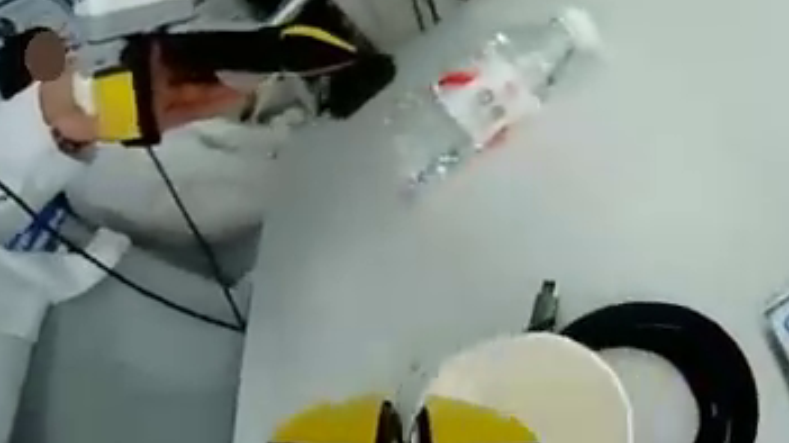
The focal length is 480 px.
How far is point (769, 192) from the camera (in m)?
0.16
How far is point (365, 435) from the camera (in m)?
0.09
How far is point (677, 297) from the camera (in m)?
0.17
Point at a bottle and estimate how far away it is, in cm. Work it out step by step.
Location: (448, 120)
Edges: (468, 61), (511, 124)
Apparent size = sqrt((511 - 468)^2 + (124 - 61)^2) = 76 px
Physical size: about 5.0 cm
Distance = focal length * physical size / apparent size = 480 * 5.0 / 76 = 31.6 cm
